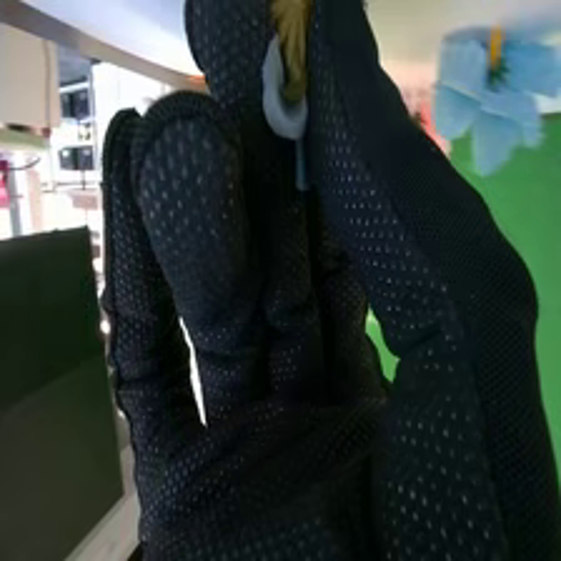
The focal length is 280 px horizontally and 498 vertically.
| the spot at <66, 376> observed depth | 56.5cm |
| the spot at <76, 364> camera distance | 58.9cm |
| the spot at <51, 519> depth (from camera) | 52.2cm |
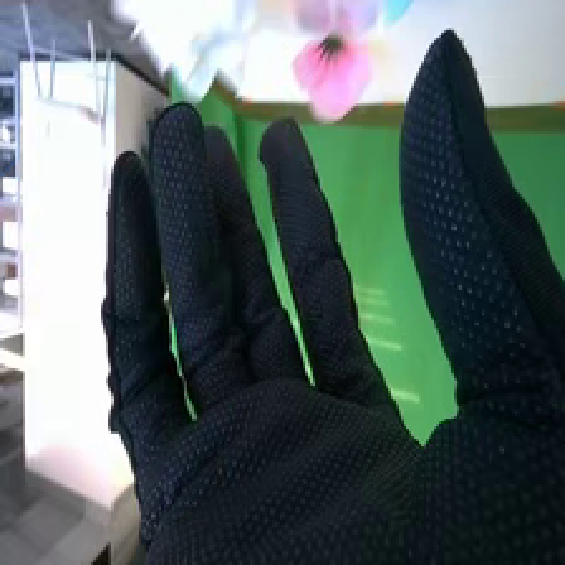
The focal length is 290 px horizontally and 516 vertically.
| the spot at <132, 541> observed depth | 226.5cm |
